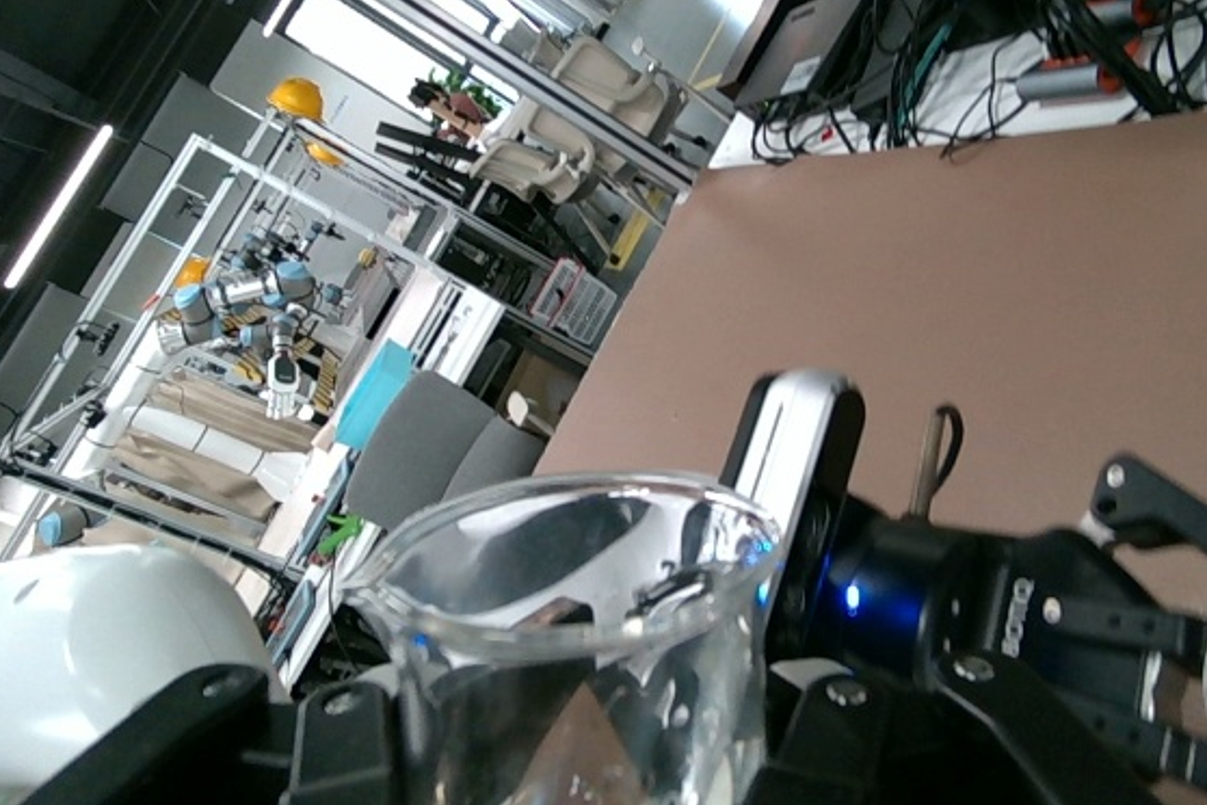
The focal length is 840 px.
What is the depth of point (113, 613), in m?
0.43
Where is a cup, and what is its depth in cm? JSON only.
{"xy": [619, 708], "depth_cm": 11.1}
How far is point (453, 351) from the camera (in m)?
2.58
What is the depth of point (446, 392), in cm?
221.1
